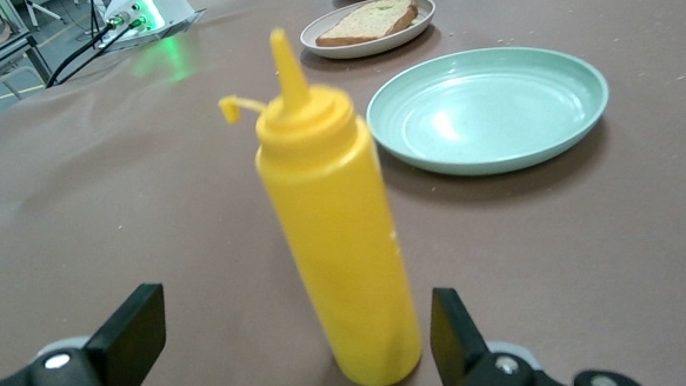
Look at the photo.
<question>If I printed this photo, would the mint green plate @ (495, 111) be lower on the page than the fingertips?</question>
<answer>No.</answer>
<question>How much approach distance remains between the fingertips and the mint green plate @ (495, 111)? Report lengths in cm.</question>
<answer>24.8 centimeters.</answer>
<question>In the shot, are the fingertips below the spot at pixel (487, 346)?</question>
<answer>No.</answer>
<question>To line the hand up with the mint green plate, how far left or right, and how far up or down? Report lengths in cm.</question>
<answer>It needs 15.9 centimeters right and 4.9 centimeters up.</answer>
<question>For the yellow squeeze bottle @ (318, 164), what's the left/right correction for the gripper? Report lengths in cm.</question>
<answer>My estimate is 0.6 centimeters right.</answer>
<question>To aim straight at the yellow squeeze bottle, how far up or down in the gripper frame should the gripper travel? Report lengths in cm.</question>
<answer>That's 4.8 centimeters up, gripper frame.</answer>
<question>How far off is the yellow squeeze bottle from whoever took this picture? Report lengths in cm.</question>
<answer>Maybe 16.0 centimeters.</answer>
